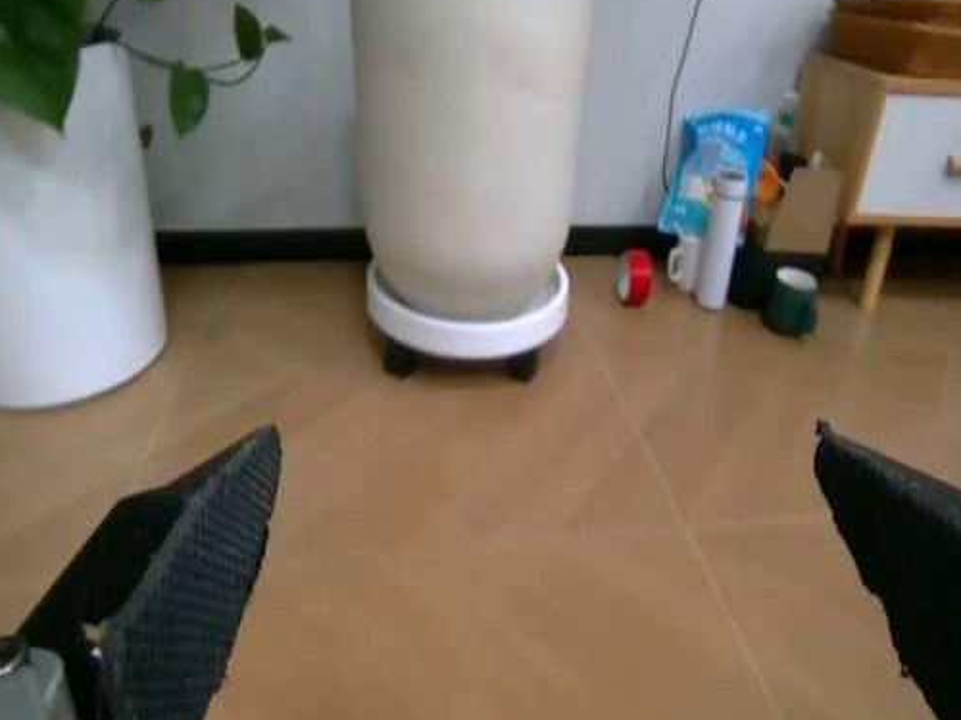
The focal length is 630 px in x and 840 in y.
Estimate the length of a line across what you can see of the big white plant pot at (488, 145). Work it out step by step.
Physical size ≈ 35.0 cm
Edge pixels: (360, 144), (575, 147)
Apparent size = √((575 - 360)² + (147 - 144)²) = 215 px
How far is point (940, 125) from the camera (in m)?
1.265
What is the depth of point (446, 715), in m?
0.669
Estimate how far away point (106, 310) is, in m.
1.014
